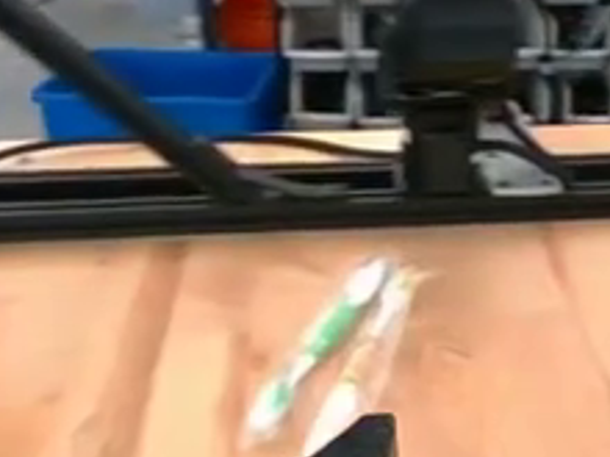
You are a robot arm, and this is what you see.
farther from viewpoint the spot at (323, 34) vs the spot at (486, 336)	the spot at (323, 34)
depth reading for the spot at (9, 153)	75 cm
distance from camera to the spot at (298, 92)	226 cm
